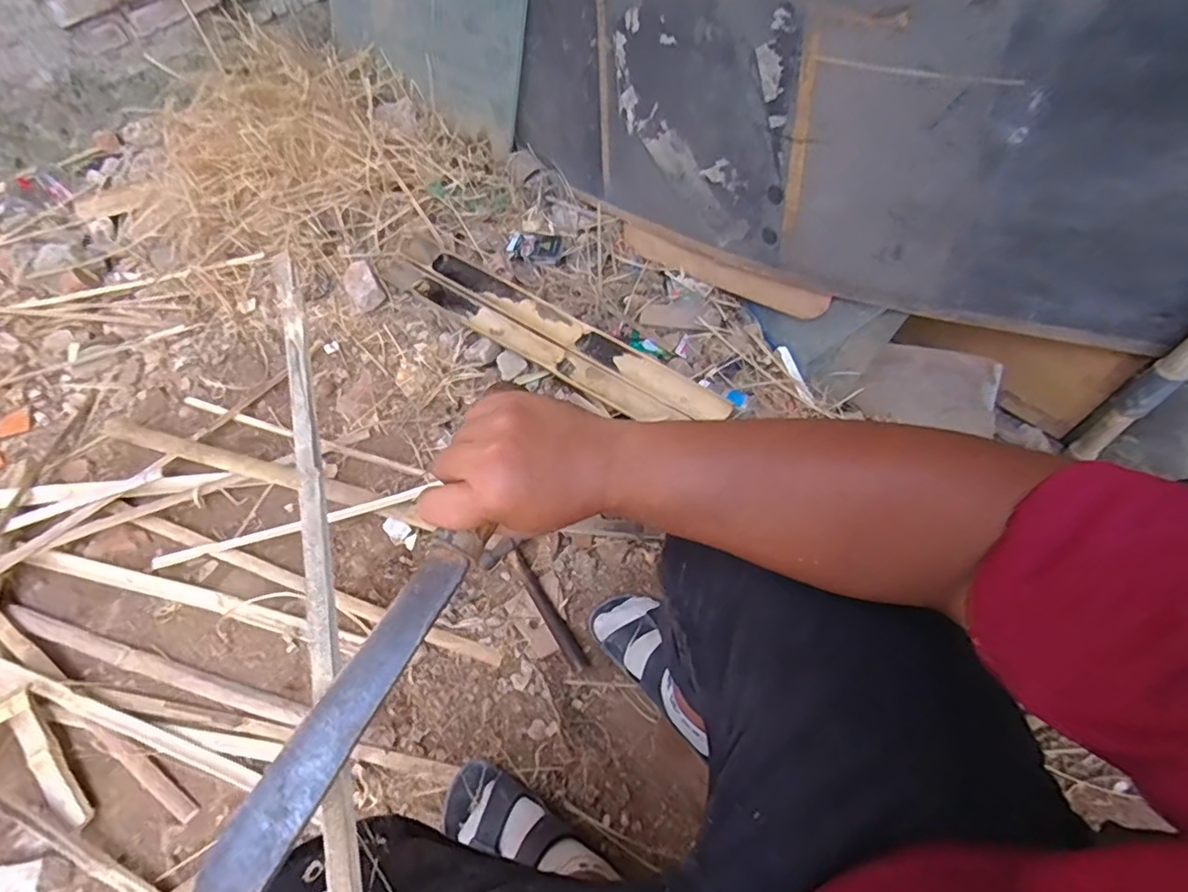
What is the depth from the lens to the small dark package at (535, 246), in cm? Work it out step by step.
Edges: (506, 245), (563, 252)
True span across the line of sight ≈ 11.1 cm
Span in the image = √((563 - 506)² + (252 - 245)²) = 57 px
Focal length ≈ 590 px
Distance from the camera = focal length · true span / span in the image = 590 · 11.1 / 57 = 114.9 cm
